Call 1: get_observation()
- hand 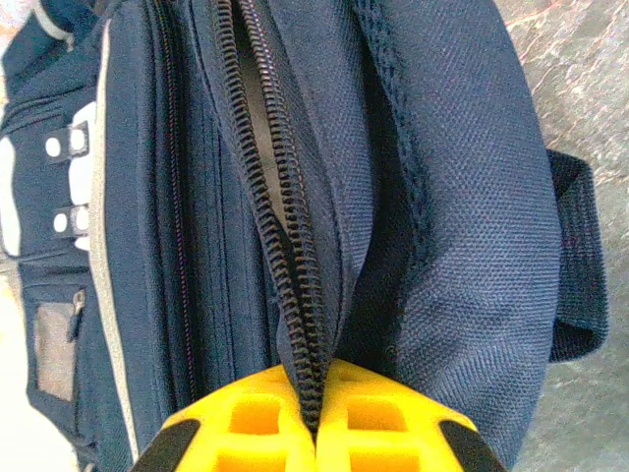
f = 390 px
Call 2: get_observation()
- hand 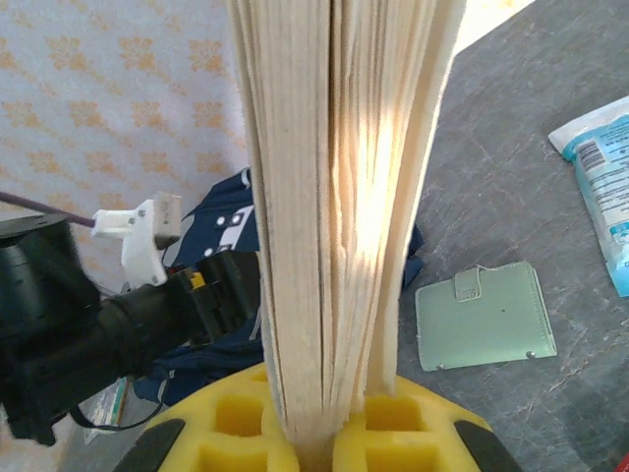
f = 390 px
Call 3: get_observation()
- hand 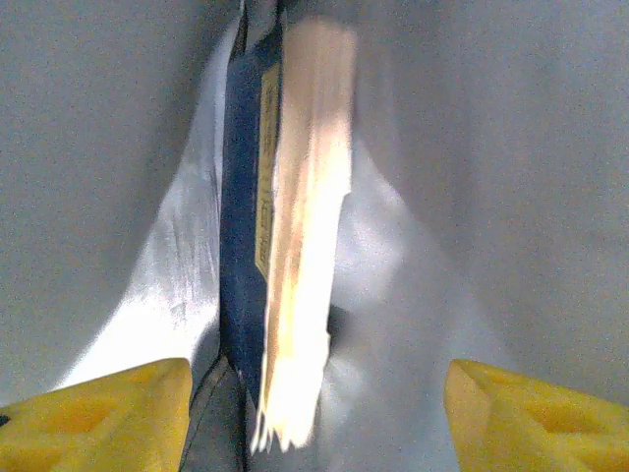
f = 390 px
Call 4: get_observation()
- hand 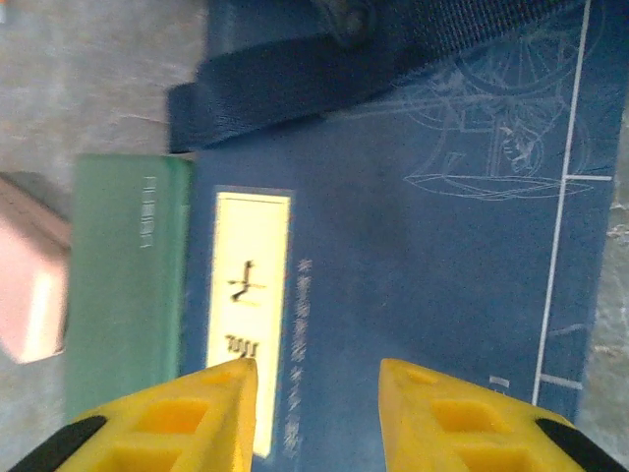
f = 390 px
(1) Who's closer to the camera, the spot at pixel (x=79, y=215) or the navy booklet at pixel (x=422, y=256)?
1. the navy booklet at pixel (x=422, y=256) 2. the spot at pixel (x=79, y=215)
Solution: 1
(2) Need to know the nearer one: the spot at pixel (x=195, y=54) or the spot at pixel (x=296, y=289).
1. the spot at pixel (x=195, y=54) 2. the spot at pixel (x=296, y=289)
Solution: 2
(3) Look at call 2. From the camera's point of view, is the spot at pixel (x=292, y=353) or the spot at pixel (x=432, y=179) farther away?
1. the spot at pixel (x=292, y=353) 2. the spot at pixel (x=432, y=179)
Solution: 2
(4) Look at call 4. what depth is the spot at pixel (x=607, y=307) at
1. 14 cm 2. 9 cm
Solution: 2
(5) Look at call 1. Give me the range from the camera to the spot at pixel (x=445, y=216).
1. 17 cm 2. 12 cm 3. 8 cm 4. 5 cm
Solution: 3
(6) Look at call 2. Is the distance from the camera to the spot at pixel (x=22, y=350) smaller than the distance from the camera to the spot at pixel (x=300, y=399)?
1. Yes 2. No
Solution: 2
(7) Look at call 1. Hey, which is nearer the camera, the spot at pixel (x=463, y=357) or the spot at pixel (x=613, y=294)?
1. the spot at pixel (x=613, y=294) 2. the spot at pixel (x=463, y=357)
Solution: 2
